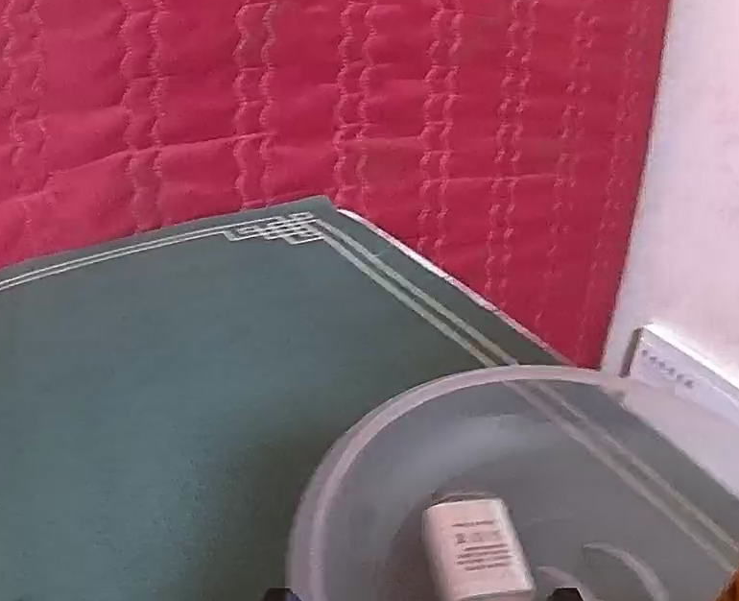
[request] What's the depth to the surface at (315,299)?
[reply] About 39.8 cm
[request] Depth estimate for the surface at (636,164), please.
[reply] About 79.3 cm
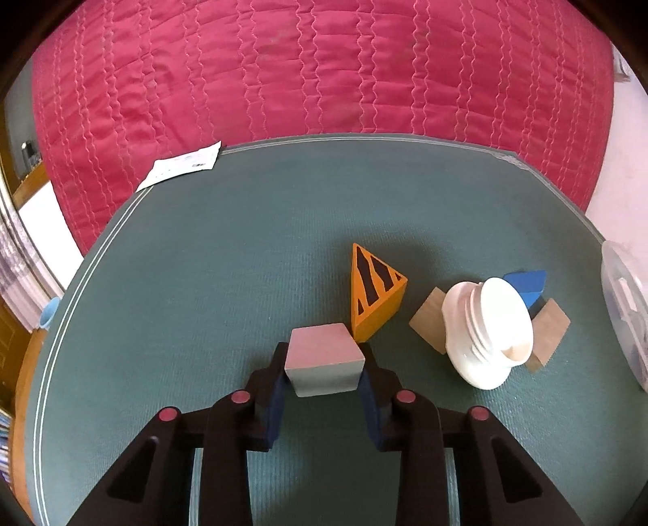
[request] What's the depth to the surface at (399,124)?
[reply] About 38.4 cm
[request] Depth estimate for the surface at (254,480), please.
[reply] About 8.8 cm
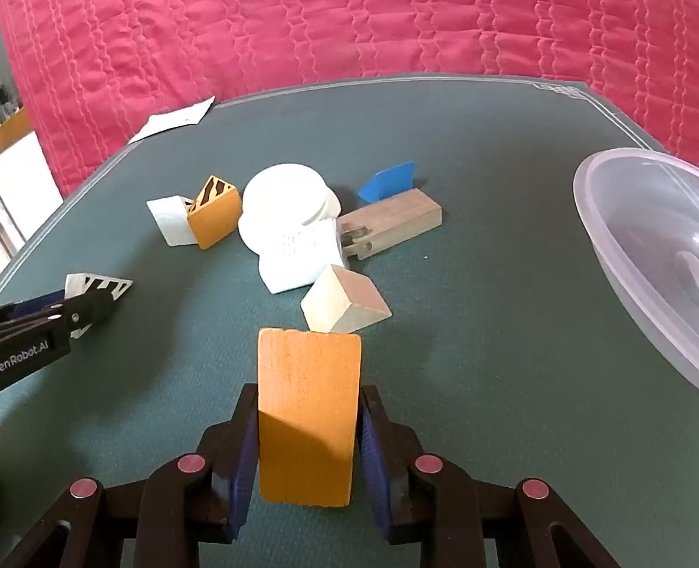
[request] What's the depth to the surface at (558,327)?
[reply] About 15.6 cm
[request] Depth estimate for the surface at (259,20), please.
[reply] About 46.7 cm
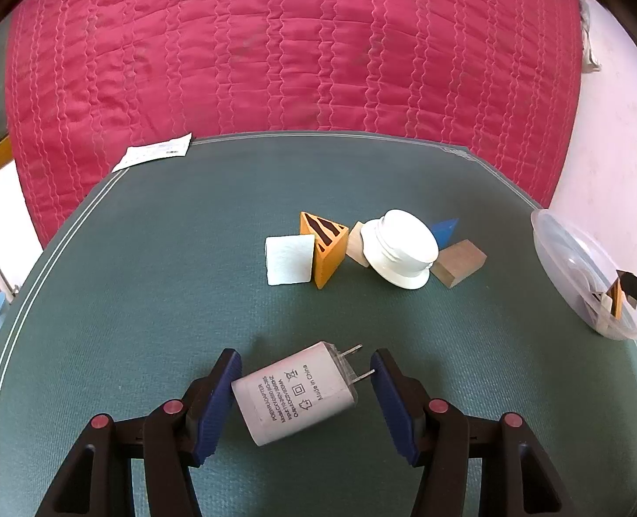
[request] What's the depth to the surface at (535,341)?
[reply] About 15.9 cm
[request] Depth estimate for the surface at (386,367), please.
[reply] About 9.7 cm
